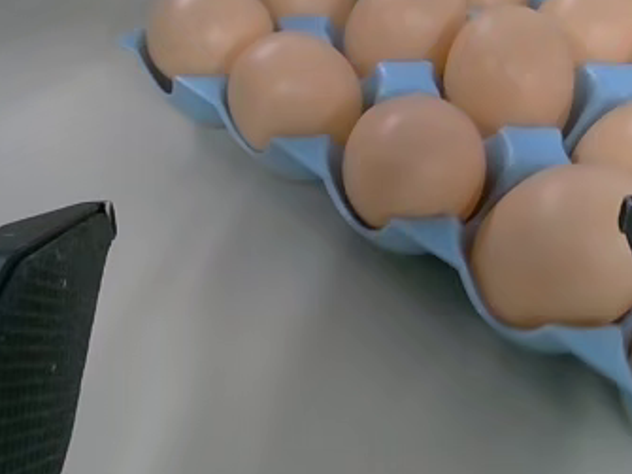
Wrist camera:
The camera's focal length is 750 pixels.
| camera range to the surface at column 199, row 276 | 224 mm |
| camera-to-light blue egg carton at column 304, row 161 distance | 207 mm |
| depth reading for the surface at column 232, row 255 | 230 mm |
